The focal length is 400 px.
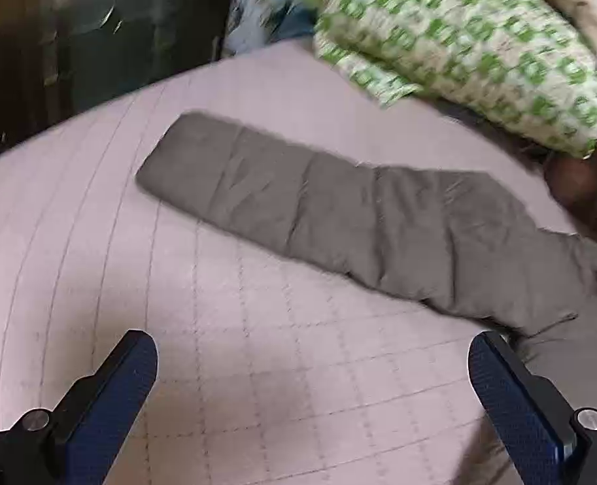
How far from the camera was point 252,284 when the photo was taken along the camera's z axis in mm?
297

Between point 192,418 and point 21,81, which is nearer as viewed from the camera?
point 192,418

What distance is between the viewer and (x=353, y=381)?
258mm

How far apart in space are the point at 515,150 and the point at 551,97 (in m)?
0.163

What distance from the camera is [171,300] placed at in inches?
10.60

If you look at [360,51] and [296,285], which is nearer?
[296,285]

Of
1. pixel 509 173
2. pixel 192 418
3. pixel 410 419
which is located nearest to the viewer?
pixel 192 418

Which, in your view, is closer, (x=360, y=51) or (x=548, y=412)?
(x=548, y=412)

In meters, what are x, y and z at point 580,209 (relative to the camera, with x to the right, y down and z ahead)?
(0.459, -0.048, 0.539)

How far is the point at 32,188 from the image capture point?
0.309 meters

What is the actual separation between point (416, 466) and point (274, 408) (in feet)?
0.324

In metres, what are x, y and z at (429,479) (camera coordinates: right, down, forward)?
(0.081, 0.152, 0.215)

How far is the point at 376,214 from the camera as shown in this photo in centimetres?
35.9

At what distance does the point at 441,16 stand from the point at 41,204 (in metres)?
0.553

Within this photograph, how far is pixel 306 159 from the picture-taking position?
0.393 meters

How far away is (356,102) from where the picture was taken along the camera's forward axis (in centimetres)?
55.7

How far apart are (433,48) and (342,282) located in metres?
0.397

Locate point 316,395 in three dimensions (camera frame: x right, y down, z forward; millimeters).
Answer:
(11, 97, 244)

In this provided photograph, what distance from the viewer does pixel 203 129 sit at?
1.205 feet

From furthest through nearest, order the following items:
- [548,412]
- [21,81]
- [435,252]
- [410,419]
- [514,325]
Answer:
[21,81] → [435,252] → [514,325] → [410,419] → [548,412]

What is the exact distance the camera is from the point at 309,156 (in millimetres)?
397

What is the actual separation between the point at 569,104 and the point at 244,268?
0.471m

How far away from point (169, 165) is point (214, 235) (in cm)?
7.5
